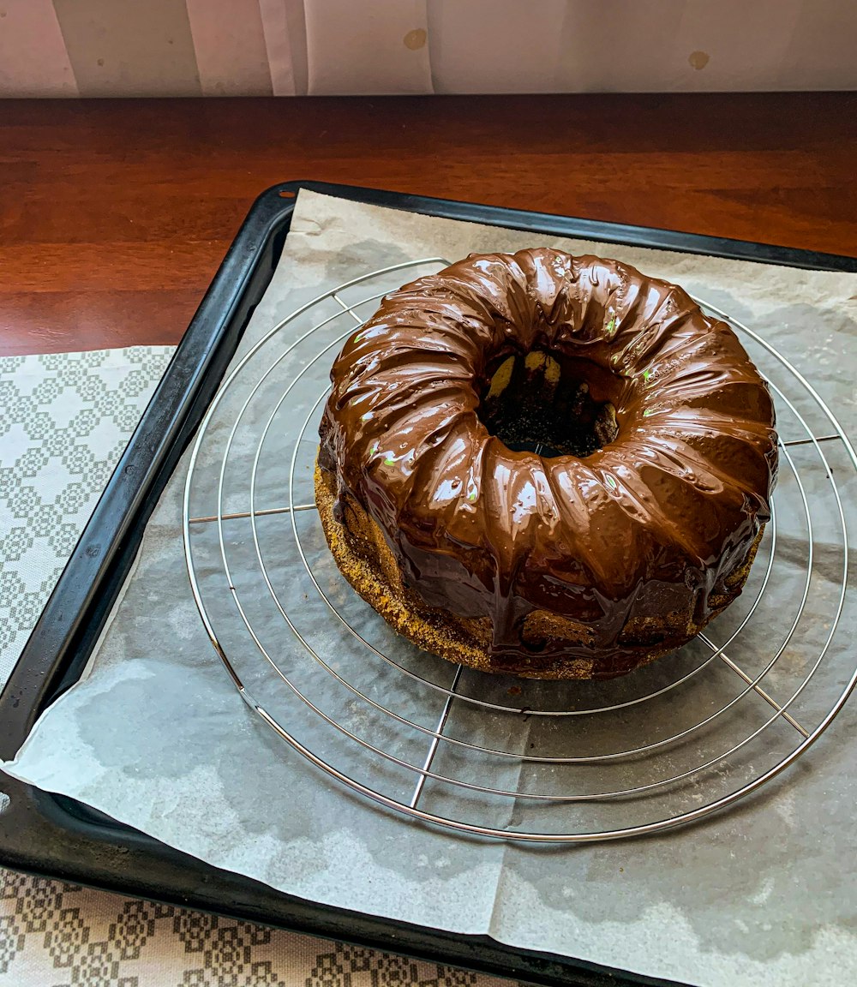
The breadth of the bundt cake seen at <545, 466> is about 22 centimeters.
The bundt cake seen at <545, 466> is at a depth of 66 centimeters.
